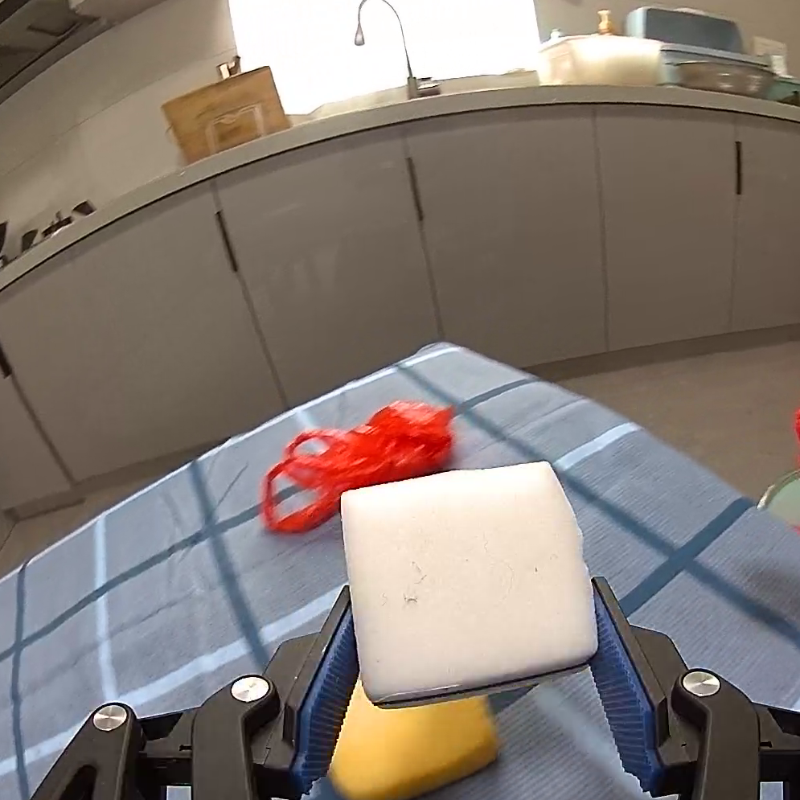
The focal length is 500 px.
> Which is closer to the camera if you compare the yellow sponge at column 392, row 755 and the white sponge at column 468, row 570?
The white sponge, it seems.
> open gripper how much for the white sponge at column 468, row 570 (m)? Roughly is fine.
It measures about 0.05 m.
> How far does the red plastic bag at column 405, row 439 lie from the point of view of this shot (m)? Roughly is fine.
Around 0.31 m.
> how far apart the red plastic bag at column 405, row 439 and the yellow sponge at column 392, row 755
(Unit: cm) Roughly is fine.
Close to 20 cm.
